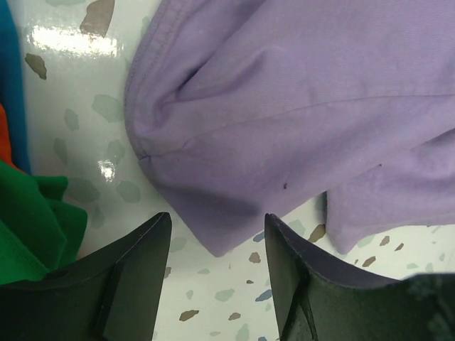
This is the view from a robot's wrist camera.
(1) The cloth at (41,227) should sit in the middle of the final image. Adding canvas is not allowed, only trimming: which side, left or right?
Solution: right
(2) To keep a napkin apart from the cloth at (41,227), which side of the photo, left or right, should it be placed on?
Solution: right
